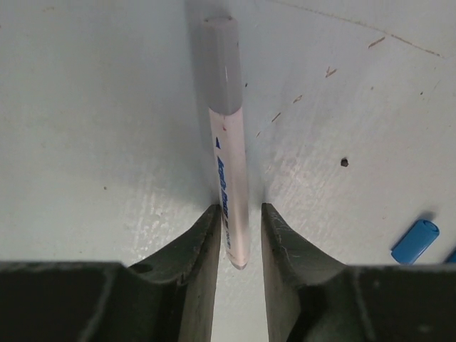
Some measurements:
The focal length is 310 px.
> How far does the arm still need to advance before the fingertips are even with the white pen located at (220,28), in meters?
Around 0.017 meters.
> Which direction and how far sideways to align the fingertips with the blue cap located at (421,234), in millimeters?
106 millimeters to the right.
